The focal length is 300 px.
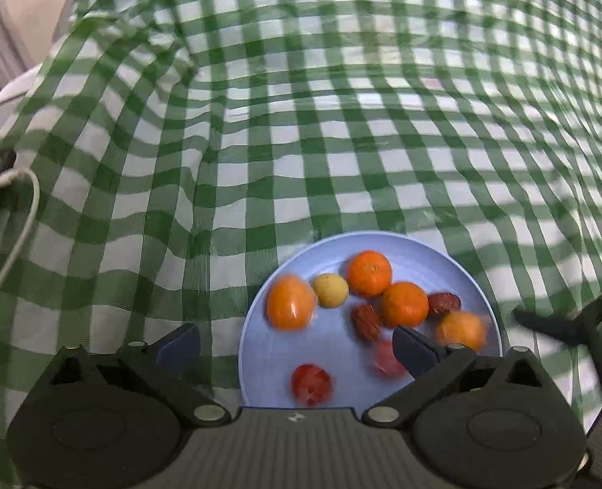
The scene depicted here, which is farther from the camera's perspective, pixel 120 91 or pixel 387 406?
pixel 120 91

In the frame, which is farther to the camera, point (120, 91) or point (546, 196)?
point (546, 196)

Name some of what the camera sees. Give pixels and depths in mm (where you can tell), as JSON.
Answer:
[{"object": "white cable", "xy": [36, 200]}, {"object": "wrapped orange", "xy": [290, 304], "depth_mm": 205}, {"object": "light blue plate", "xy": [339, 347], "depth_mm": 212}, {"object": "green-checked cloth", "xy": [347, 149], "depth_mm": 326}, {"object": "yellow fruit", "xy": [330, 291], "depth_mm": 220}]

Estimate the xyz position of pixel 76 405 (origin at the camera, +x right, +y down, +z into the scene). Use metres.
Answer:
(-0.054, 0.038, 0.047)

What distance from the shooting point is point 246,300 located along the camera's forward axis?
0.781ft

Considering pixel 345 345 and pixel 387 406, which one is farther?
pixel 345 345

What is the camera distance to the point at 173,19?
12.93 inches

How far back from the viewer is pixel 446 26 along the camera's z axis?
14.32 inches

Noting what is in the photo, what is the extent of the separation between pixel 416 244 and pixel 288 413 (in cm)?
20.4

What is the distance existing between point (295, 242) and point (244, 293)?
0.064 m

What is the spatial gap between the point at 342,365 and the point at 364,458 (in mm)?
170

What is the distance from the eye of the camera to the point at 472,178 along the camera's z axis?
300 millimetres

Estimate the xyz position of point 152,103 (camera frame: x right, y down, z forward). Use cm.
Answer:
(-18.4, -17.8, 30.6)

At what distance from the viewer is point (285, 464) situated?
4.3 cm

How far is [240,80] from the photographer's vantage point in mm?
411

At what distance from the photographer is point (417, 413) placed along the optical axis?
0.058 m

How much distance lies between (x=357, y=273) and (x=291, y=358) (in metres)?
0.081

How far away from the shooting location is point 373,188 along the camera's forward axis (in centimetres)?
29.5
